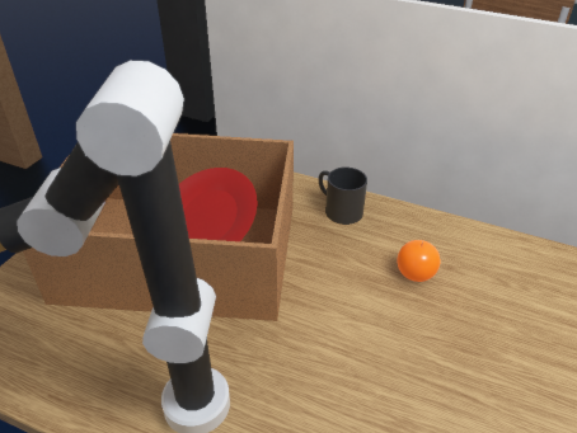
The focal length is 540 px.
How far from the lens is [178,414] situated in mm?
744

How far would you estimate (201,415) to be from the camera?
743 mm

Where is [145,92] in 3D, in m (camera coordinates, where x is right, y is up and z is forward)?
(-0.120, 0.105, 0.455)

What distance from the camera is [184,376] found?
695 millimetres

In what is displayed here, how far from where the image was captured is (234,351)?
0.86 metres

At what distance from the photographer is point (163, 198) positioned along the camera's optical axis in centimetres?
51.5

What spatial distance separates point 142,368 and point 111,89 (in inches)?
20.70

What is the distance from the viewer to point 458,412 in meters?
0.78

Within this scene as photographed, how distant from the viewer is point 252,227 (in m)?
1.09

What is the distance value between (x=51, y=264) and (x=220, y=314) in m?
0.28

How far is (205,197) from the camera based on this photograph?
0.96 metres

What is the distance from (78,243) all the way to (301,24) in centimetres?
92.0

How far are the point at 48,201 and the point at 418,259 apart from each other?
605mm

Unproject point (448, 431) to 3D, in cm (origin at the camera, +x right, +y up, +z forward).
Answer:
(22.8, -30.6, 76.2)

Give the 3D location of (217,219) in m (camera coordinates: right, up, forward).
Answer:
(-0.120, -0.004, 0.922)

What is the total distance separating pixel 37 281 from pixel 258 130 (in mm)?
845

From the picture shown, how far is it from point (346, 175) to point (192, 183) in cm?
32.8

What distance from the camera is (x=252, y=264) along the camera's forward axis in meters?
0.83
